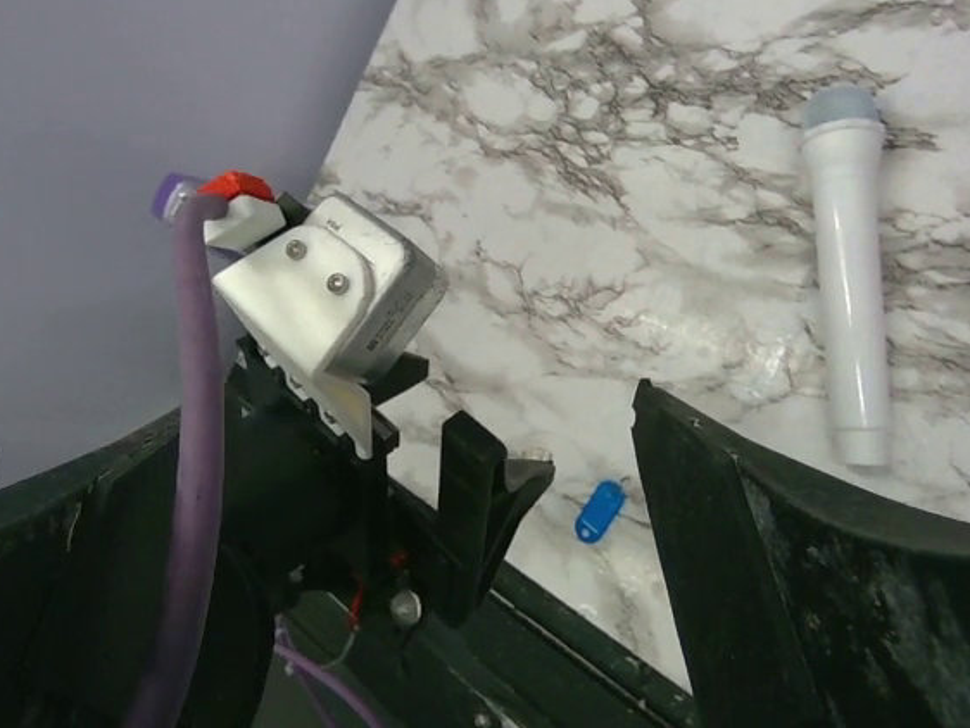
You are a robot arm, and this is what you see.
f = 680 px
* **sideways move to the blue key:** Right by 0.10 meters
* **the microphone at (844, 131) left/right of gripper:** Right
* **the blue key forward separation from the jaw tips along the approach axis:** 0.12 meters
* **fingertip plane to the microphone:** 0.26 meters
